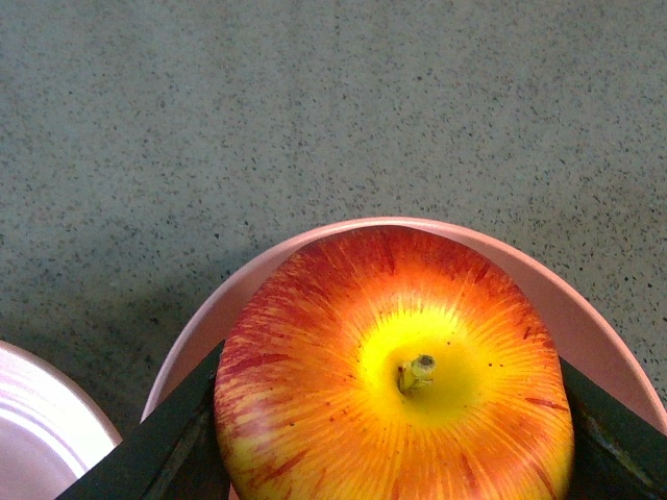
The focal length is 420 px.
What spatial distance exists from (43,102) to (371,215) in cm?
18.6

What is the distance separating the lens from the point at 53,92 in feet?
0.737

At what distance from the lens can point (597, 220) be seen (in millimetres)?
204

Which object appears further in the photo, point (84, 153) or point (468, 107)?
point (468, 107)

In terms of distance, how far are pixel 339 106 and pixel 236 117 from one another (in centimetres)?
5.7

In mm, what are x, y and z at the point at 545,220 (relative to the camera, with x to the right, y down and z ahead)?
(103, -17, 202)

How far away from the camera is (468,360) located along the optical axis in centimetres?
7.2

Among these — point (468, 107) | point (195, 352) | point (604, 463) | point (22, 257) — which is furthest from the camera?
point (468, 107)

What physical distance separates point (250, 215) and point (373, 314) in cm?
13.1

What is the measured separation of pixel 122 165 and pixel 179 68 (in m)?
0.076

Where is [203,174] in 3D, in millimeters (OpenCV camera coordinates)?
(-63, -40, 203)

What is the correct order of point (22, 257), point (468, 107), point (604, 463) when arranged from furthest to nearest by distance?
point (468, 107), point (22, 257), point (604, 463)

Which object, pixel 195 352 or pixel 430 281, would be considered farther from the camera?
pixel 195 352

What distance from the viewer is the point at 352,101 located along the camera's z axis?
23.5 cm

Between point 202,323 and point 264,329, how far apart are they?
1.76 inches

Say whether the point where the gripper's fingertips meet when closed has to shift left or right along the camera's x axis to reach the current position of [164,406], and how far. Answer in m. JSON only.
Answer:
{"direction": "left", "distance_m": 0.039}

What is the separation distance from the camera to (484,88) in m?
0.247

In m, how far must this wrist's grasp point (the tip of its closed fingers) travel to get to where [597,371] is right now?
0.075

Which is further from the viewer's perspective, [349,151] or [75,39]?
[75,39]

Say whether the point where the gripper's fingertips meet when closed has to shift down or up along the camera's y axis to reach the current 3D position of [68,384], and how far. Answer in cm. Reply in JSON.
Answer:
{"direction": "down", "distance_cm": 1.8}

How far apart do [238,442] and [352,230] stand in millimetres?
44

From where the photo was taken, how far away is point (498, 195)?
20.7 centimetres

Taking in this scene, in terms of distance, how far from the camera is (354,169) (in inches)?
8.30

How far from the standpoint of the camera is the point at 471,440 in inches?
2.54

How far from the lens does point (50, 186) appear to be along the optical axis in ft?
0.636

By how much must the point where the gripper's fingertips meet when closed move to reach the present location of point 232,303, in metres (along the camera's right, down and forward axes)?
(-0.037, -0.008, 0.014)

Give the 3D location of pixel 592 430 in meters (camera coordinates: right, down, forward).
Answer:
(0.044, 0.030, 0.070)
